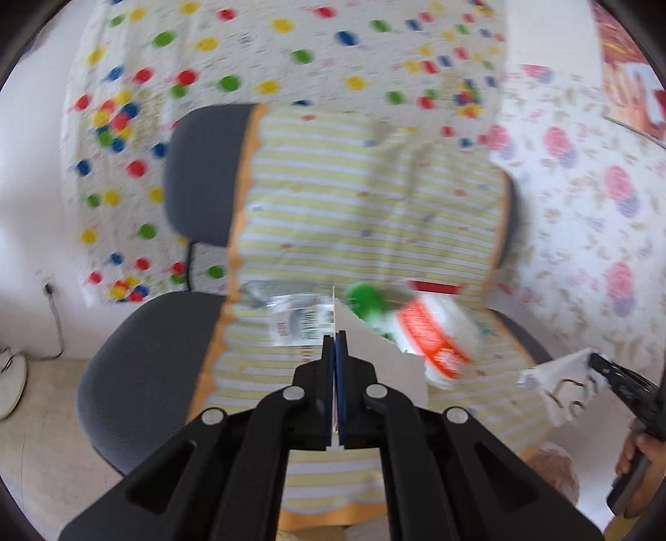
Query: Seen from the camera, which is farther off, the point at [371, 259] or the point at [123, 347]?
Result: point at [371, 259]
Query: Which of the two, the point at [516, 99] or the point at [230, 407], is further from the camera?
Result: point at [516, 99]
Query: If I'm looking through this camera, how far away is the point at [248, 189]? (in centimeters) Digits only.
Result: 40.5
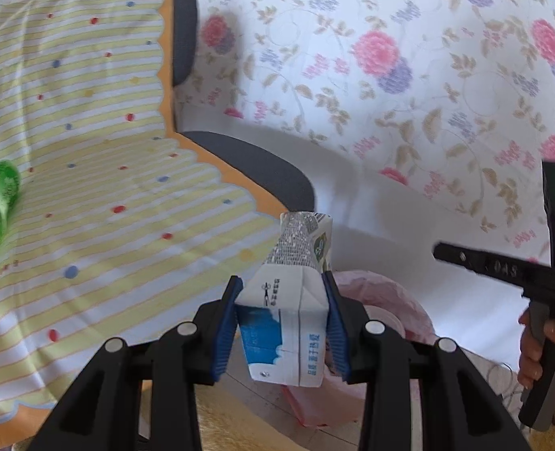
Query: Seen from the camera, which is farther off, the point at [395, 66] or the point at [176, 351]?
Result: point at [395, 66]
Query: Which of the two, the point at [369, 269] or the point at [467, 129], is further from the camera?
Result: point at [369, 269]
Query: If I'm looking through this camera, how far away is the point at [125, 106]? (in centimeters) Digits only.
Result: 35.4
